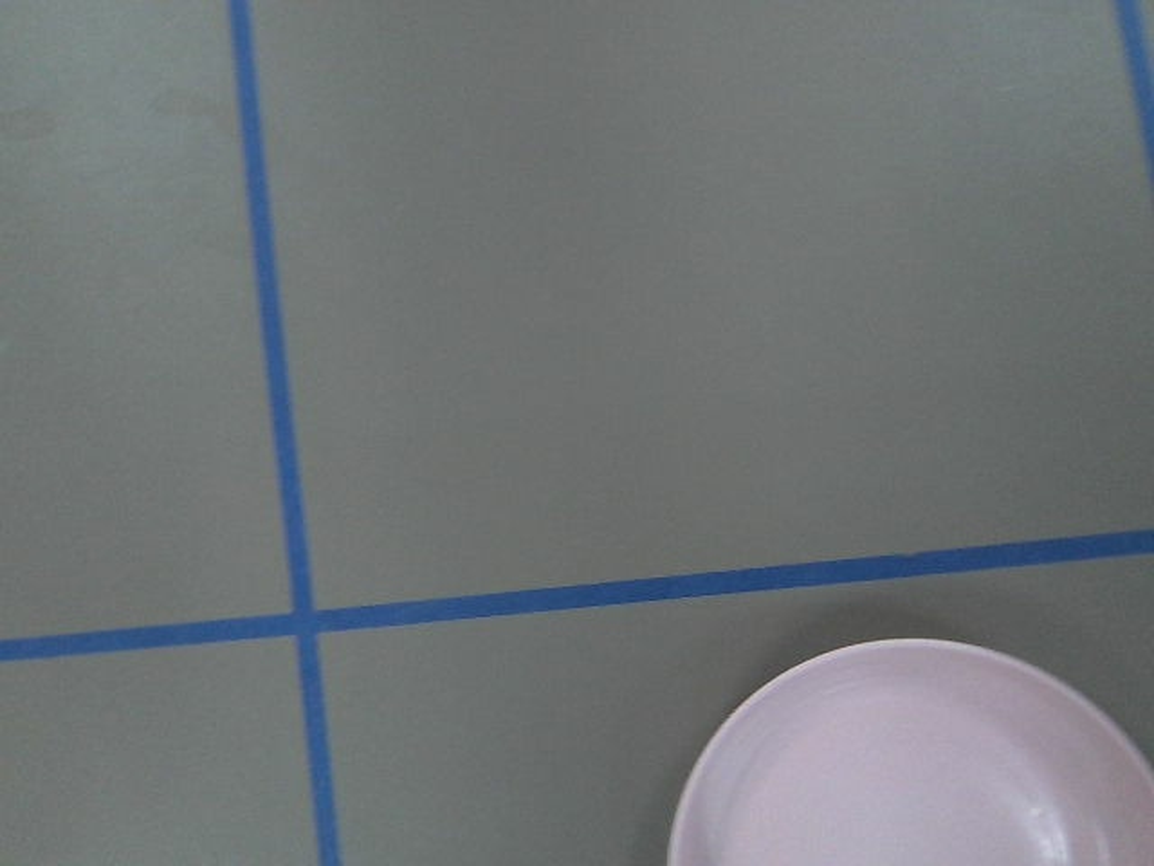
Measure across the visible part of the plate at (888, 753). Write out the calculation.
Actual size ≈ 16.9 cm
Edge pixels: (704, 752), (1136, 752)
Size in pixels = 1136 - 704 = 432 px
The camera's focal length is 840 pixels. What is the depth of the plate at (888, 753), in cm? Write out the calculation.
Distance = focal length · actual size / size in pixels = 840 · 16.9 / 432 = 32.9 cm
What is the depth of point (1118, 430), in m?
0.359
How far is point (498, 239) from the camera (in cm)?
38.3
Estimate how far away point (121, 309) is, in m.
0.395
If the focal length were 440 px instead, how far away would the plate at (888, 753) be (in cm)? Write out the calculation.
Distance = focal length · actual size / size in pixels = 440 · 16.9 / 432 = 17.2 cm
